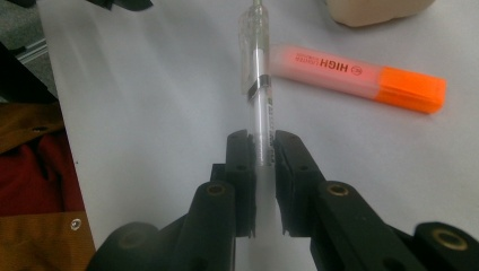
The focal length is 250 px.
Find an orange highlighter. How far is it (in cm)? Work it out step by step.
Position in the image: (408, 89)
Edge pixels: (353, 94), (360, 61)
Apparent size = √((360 − 353)² + (94 − 61)²) = 34 px
Actual size ≈ 2.3 cm
Distance from the camera = focal length × actual size / apparent size = 250 × 2.3 / 34 = 16.9 cm
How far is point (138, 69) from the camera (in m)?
0.206
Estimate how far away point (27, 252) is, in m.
0.228
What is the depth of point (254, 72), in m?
0.094
